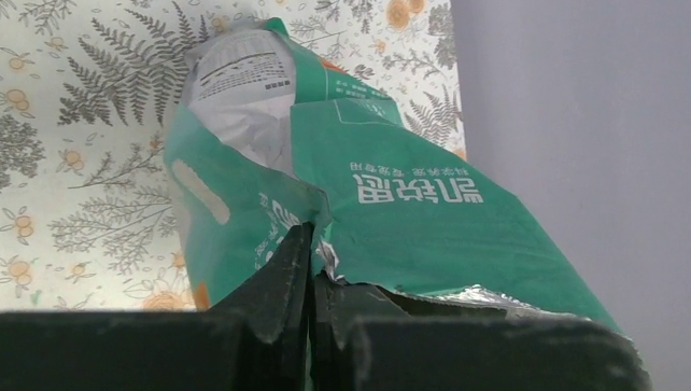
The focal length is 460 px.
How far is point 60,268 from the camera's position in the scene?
36.5 centimetres

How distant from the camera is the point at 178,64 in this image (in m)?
0.407

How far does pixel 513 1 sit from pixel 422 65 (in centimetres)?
14.8

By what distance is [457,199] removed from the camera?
0.469ft

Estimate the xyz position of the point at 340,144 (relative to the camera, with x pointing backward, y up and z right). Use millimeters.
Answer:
(-161, 18, -2)

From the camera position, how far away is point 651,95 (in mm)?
550

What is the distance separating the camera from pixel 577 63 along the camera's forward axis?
1.946ft

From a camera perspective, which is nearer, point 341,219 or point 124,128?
point 341,219

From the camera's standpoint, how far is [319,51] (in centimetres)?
50.8

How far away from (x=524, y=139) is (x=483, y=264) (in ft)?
1.988

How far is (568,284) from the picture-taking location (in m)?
0.128

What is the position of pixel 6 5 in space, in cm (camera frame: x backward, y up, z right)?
(-31.6, 13.9, -24.9)

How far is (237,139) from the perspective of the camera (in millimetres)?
192

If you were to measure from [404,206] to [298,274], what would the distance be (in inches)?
1.91

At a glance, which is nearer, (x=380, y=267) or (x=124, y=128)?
(x=380, y=267)

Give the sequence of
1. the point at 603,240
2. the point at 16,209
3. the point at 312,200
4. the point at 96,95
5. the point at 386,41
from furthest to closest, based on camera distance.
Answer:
1. the point at 603,240
2. the point at 386,41
3. the point at 96,95
4. the point at 16,209
5. the point at 312,200

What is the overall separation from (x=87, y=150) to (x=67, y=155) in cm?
1.6

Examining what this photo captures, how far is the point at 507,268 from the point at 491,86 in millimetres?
612

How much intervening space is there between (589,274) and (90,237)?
646mm

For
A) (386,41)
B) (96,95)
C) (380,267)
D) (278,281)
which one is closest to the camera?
(278,281)

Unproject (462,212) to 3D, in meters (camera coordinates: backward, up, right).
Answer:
(-0.139, -0.005, 0.034)

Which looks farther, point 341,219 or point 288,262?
point 341,219

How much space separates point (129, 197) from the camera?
1.295ft
